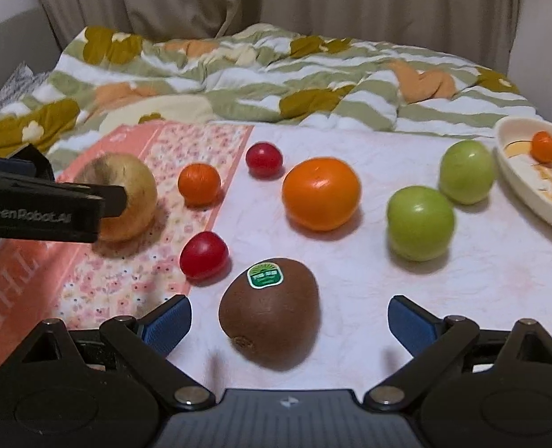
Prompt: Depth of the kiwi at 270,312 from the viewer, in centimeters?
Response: 16.6

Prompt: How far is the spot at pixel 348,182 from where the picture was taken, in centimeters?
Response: 22.9

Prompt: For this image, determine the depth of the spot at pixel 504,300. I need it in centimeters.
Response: 19.2

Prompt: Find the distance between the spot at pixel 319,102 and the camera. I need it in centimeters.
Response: 71.9

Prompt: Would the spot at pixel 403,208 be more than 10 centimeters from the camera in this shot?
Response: yes

